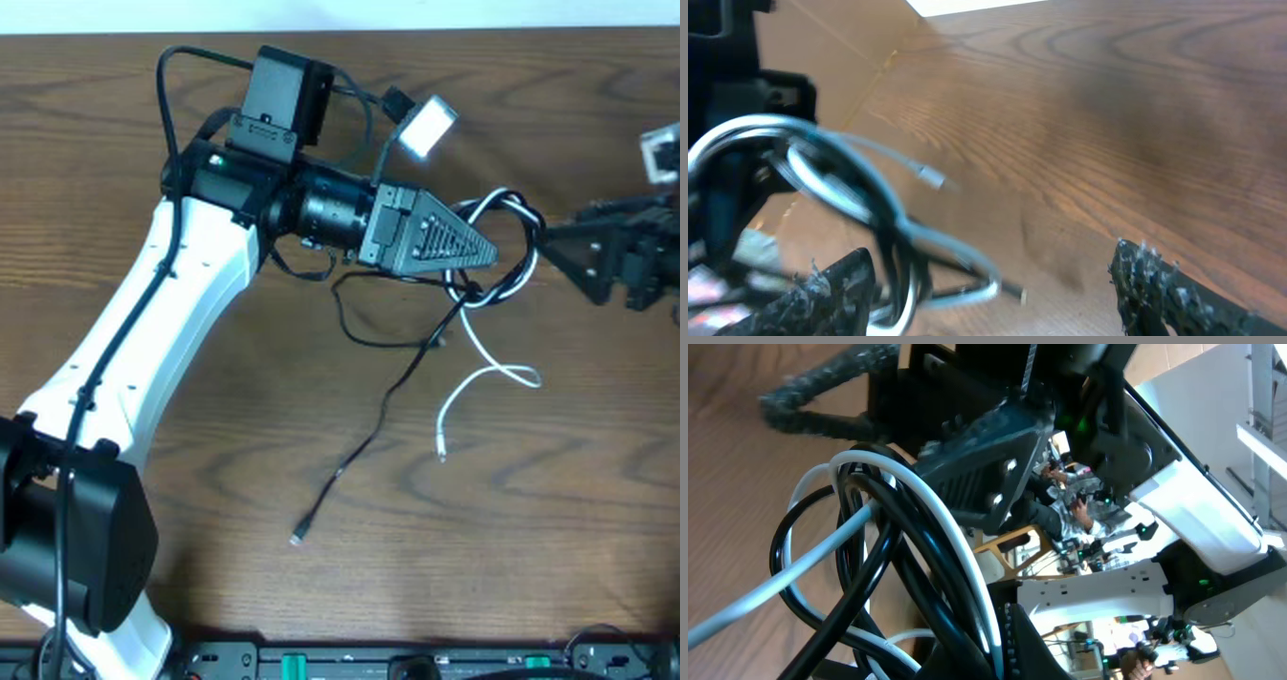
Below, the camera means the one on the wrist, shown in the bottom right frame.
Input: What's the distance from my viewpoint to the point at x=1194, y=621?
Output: around 0.377 m
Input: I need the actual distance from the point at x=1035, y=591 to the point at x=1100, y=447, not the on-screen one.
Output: around 0.261 m
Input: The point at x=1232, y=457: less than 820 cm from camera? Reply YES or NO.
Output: YES
